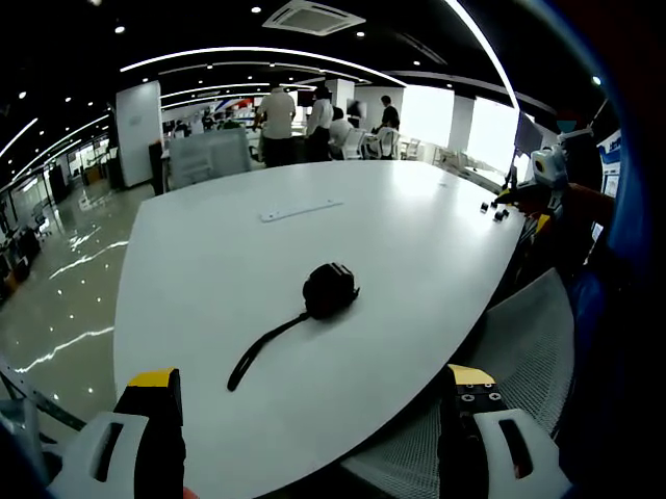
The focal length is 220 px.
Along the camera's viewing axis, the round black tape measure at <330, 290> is 35 centimeters out.
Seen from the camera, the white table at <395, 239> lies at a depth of 56 centimeters.
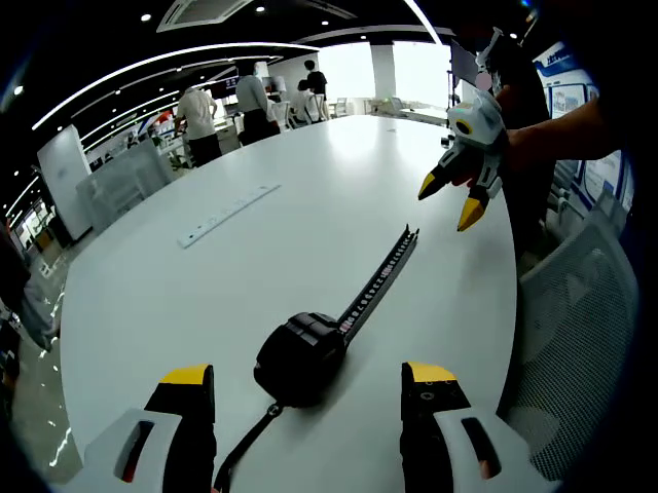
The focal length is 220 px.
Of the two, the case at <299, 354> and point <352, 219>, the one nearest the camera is the case at <299, 354>.
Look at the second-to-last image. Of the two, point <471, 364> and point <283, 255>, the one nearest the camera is point <471, 364>.
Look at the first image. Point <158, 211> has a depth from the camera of 70 centimeters.
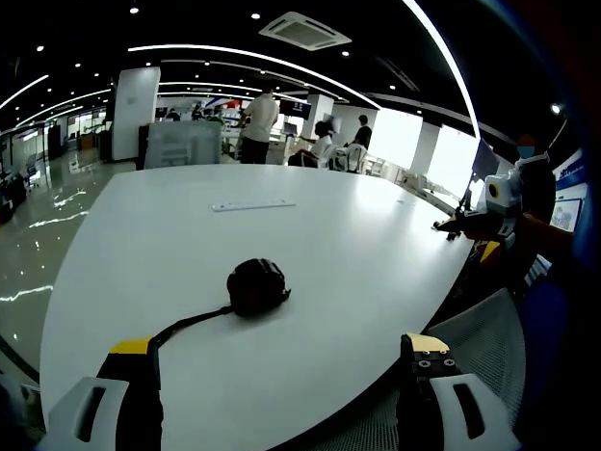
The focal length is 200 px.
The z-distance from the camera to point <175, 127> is 96 centimeters.
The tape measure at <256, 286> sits 28 centimeters from the camera.
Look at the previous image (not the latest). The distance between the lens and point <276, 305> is 28 centimeters.
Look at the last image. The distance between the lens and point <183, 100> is 481 centimeters.
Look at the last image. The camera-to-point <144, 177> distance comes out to 69 centimeters.
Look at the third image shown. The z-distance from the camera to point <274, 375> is 21 centimeters.
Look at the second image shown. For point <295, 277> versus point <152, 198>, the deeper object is point <152, 198>.
